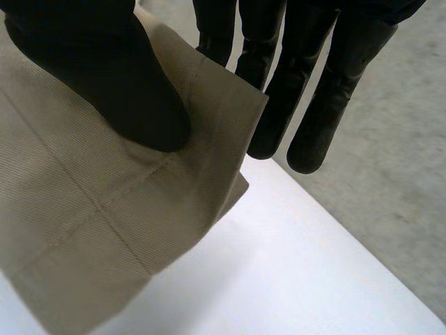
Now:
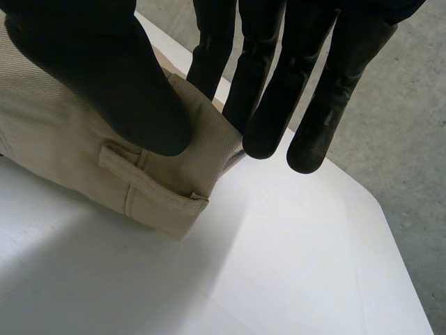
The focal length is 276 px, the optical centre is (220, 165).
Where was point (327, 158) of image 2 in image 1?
[391, 274]
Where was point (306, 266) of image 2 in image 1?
out of view
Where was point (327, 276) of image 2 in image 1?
out of view
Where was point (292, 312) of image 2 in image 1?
out of view
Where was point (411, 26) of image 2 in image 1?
out of view
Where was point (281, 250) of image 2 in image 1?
out of view
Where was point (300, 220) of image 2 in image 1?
out of view
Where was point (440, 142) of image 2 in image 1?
out of view
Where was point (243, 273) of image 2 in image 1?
out of view
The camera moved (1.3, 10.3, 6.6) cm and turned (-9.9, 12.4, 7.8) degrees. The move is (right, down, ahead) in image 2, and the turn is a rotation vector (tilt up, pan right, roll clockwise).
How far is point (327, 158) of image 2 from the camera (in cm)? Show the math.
Same point in image 1: (391, 274)
Lens distortion: small
Corrected for the turn = (391, 274) rotated by (9.9, -12.4, -7.8) degrees = (320, 197)
Shift in y = 197 - 158 = 39 px
Pixels from centre = 197 - 165 = 32 px
Depth = (focal length · move down - pixels from centre · move ahead) / shift = (276 · 10.3 - 32 · 6.6) / 39 = (2842.8 - 211.2) / 39 = 2631.6 / 39 = 67.5 cm
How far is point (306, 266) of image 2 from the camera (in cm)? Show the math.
Same point in image 1: out of view, so can't triangulate
Depth ≈ 27.5 cm
